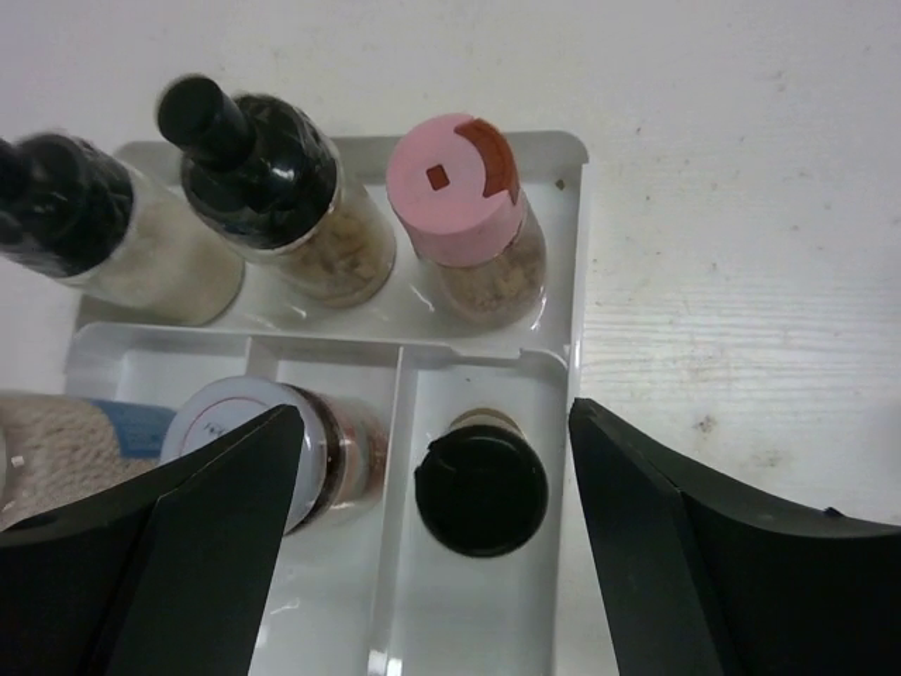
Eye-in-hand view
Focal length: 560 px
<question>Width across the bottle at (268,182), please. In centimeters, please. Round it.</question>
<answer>6 centimeters</answer>
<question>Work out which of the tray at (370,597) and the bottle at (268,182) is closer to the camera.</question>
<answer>the bottle</answer>
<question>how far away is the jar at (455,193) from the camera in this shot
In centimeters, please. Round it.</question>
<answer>19 centimeters</answer>
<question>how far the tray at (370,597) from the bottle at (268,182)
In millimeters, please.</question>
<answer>198 millimeters</answer>
